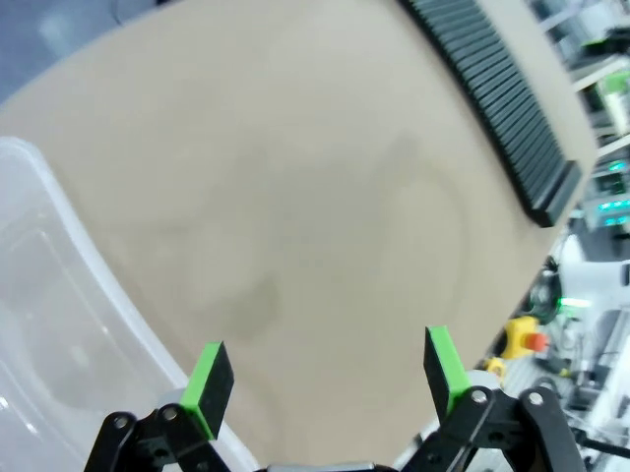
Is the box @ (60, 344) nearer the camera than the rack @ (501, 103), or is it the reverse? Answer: the box
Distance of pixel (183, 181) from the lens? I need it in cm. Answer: about 31.3 cm
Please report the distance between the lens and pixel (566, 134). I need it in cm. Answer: about 58.0 cm
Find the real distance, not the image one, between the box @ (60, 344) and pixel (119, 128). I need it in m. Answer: about 0.209 m
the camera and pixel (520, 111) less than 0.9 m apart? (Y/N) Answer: Y
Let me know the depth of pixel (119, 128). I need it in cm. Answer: about 29.2 cm
